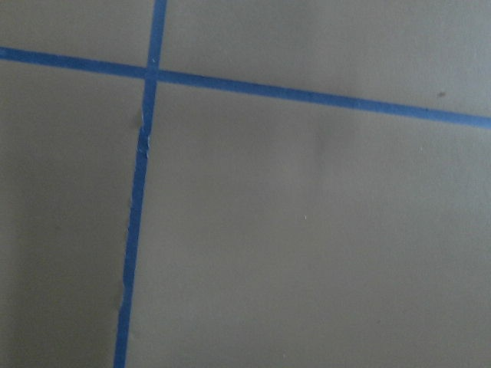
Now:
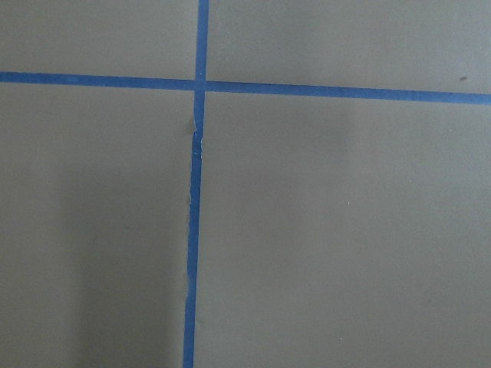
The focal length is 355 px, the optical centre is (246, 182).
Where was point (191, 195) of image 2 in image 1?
[133, 197]
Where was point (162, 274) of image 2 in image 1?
[95, 280]
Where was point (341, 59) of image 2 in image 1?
[313, 60]
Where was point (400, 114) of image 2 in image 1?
[370, 128]
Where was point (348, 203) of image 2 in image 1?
[304, 219]
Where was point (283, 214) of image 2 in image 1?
[234, 225]
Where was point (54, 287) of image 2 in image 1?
out of view
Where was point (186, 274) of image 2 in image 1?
[121, 282]
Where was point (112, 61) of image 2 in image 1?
[50, 35]
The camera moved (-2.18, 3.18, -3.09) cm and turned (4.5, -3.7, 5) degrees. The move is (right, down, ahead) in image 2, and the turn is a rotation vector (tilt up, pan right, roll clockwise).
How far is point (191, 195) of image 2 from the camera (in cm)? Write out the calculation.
In image 1: (133, 197)
Lens distortion: small
Corrected for the turn = (133, 197) rotated by (-4.5, 3.7, -5) degrees = (160, 233)
Parallax in y = 233 - 195 = 38 px
Pixels from centre = 233 - 182 = 51 px
Depth = (focal length * move down - pixels from centre * move ahead) / parallax = (355 * 3.18 - 51 * (-3.09)) / 38 = (1128.9 - (-157.59)) / 38 = 1286.49 / 38 = 33.9 cm
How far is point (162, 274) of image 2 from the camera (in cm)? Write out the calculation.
In image 1: (95, 280)
Lens distortion: small
Corrected for the turn = (95, 280) rotated by (-4.5, 3.7, -5) degrees = (128, 320)
Parallax in y = 320 - 274 = 46 px
Pixels from centre = 320 - 182 = 138 px
Depth = (focal length * move down - pixels from centre * move ahead) / parallax = (355 * 3.18 - 138 * (-3.09)) / 46 = (1128.9 - (-426.42)) / 46 = 1555.32 / 46 = 33.8 cm
